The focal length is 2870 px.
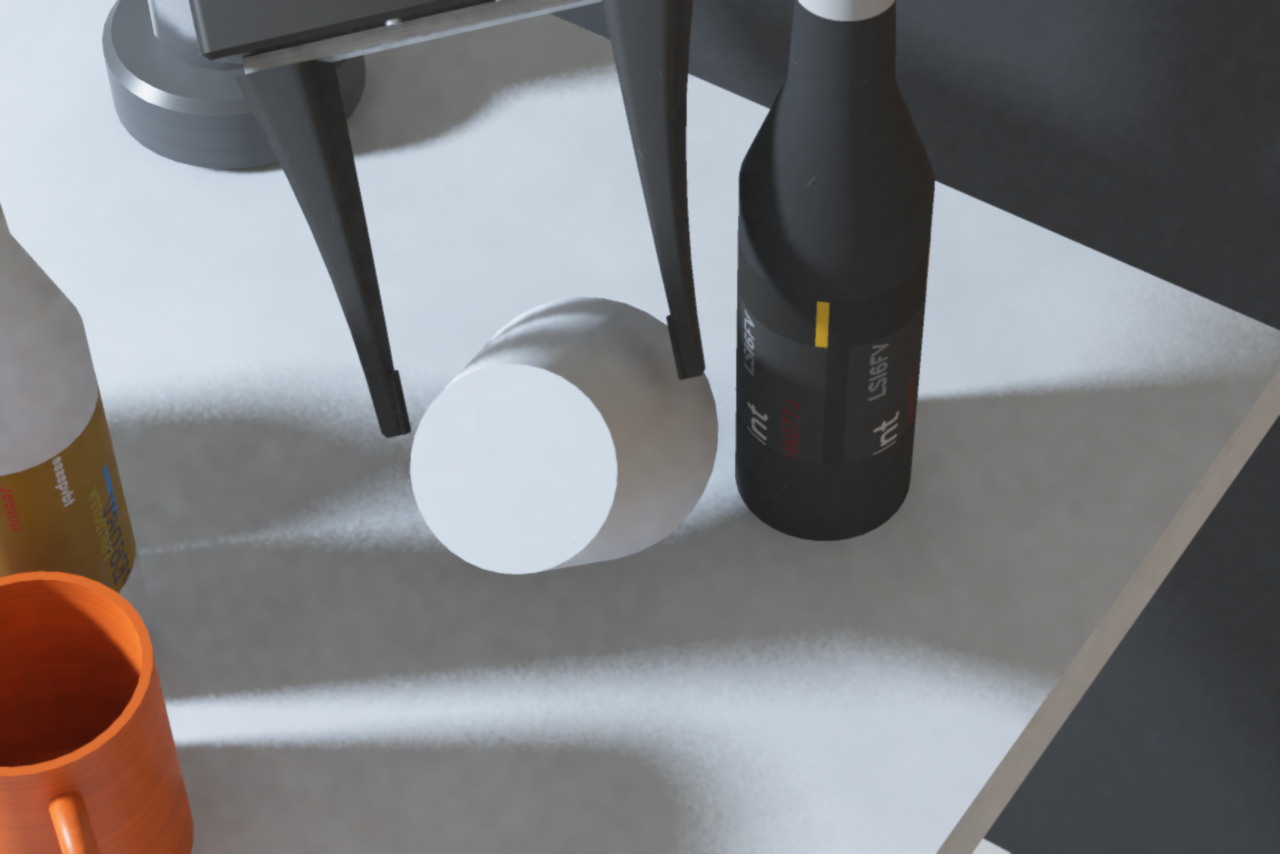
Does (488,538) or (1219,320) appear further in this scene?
(1219,320)

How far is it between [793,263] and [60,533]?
0.235 meters

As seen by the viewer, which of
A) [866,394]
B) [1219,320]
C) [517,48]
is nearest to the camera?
[866,394]

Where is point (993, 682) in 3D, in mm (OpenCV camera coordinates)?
(113, 82, 922)

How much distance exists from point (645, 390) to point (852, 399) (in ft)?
0.276

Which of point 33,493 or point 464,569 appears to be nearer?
point 33,493

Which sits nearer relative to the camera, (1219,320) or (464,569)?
(464,569)

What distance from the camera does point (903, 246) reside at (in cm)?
86.8

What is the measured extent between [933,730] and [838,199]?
0.177 m

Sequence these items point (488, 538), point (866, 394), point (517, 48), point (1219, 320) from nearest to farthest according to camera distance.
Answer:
point (488, 538) < point (866, 394) < point (1219, 320) < point (517, 48)

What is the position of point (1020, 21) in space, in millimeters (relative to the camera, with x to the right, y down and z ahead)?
(172, -183, 1299)

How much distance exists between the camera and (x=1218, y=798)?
62.84 inches

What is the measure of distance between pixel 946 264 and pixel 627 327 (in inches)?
7.67

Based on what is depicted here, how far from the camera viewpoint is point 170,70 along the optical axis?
1.072 metres

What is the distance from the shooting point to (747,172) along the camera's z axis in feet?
2.860

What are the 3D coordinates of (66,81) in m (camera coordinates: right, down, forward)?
(-0.224, -0.135, 1.121)

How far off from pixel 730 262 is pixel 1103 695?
62.6 cm

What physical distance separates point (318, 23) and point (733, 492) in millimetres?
229

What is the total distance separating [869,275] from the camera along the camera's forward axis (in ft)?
2.850

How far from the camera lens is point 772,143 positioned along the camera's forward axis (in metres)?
0.856

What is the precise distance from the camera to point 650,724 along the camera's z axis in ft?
2.997

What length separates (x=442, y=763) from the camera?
905mm

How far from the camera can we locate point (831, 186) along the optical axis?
849mm
